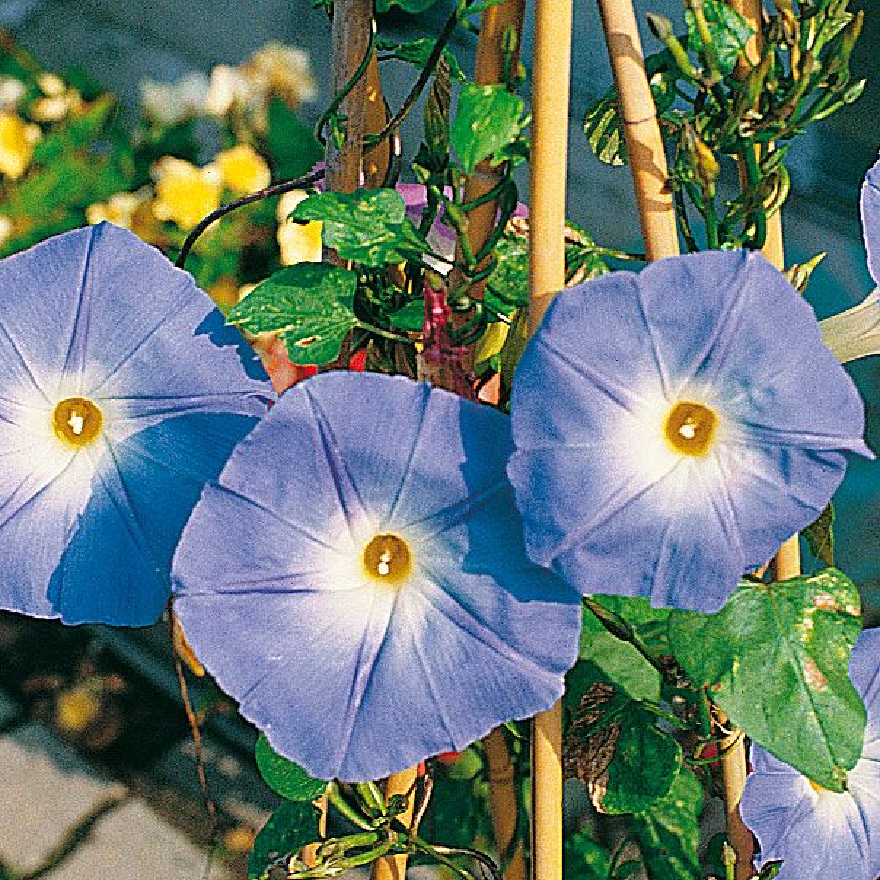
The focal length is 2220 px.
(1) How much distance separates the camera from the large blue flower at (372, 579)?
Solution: Close to 0.465 meters.
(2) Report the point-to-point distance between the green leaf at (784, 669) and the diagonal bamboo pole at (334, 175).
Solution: The distance is about 0.147 meters.
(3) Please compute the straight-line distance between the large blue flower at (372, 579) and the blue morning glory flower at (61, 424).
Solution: Roughly 0.081 meters.
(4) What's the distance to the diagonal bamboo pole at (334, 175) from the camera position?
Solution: Roughly 0.495 meters.
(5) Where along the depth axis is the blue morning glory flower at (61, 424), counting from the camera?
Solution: Roughly 0.492 meters from the viewpoint.
